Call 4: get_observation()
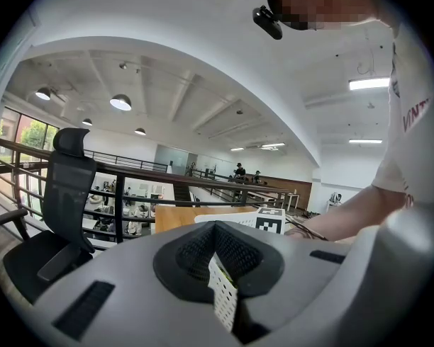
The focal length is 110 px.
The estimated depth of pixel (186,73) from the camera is 7.8 ft.
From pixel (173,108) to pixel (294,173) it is 22.6 ft.
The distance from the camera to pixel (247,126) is 14.7 ft.
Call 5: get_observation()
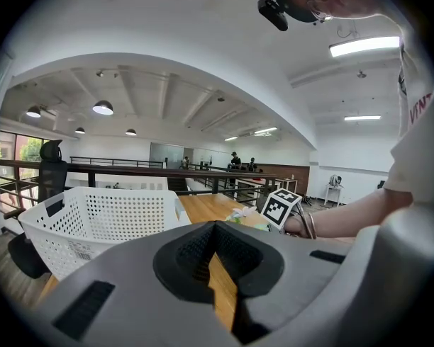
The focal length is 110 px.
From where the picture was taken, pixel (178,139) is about 20.2 ft away.
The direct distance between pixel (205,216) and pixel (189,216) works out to 0.3 ft.
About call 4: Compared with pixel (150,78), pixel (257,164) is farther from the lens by 12.9 ft.
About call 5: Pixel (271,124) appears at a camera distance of 15.5 ft.
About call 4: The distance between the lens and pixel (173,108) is 14.5 ft.
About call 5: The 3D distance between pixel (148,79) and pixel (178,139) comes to 12.5 ft.
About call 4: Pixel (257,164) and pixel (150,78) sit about 21.9 ft from each other.
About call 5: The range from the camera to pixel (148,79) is 8.2 ft.
